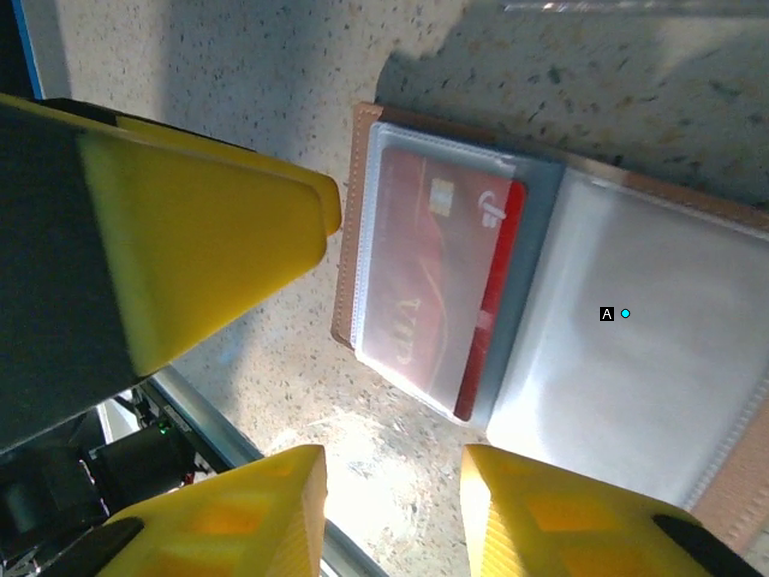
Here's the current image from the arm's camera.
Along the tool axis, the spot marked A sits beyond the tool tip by 37 mm.
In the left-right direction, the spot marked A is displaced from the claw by 59 mm to the right.
